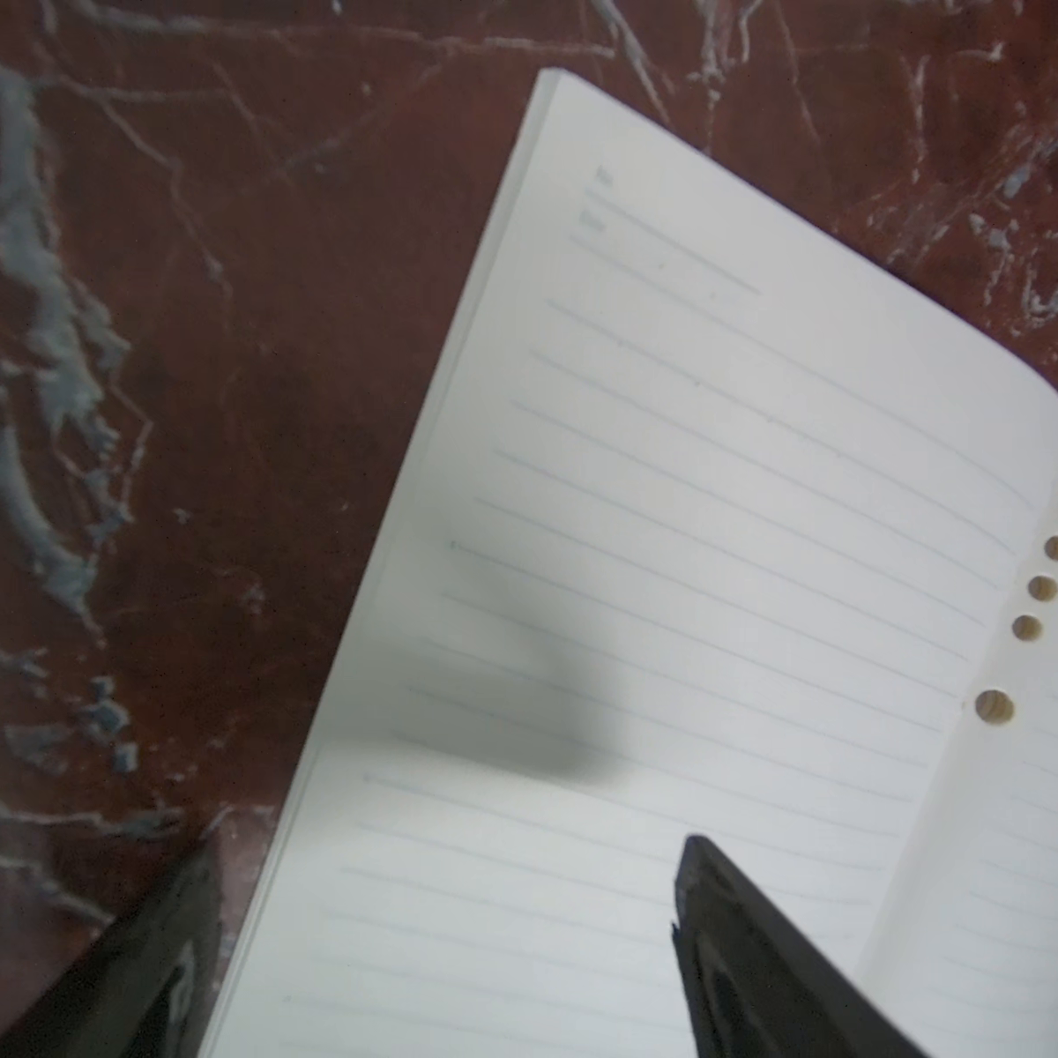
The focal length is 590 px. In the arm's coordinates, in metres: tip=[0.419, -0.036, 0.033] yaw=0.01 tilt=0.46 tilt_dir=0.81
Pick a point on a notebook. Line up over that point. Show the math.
Notebook: at (768, 592)
Spot straight below the gripper: (423, 814)
Offset right in the image: about 0.072 m
Offset up in the image: about 0.033 m
Image right, in the arm's axes = (cos(yaw), sin(yaw)) = (cos(0.01), sin(0.01)) = (1.000, 0.010)
Image up, in the arm's axes = (-sin(yaw), cos(yaw)) = (-0.010, 1.000)
Move = offset right * image right + offset up * image up = 0.072 * (1.000, 0.010) + 0.033 * (-0.010, 1.000) = (0.072, 0.034) m
Target = tip + move = (0.419, -0.036) + (0.072, 0.034) = (0.491, -0.002) m
Distance to move = sqrt(0.072^2 + 0.034^2) = 0.080 m
Lined up before the move (within 0.02 m)? 0.080 >= 0.02, so no
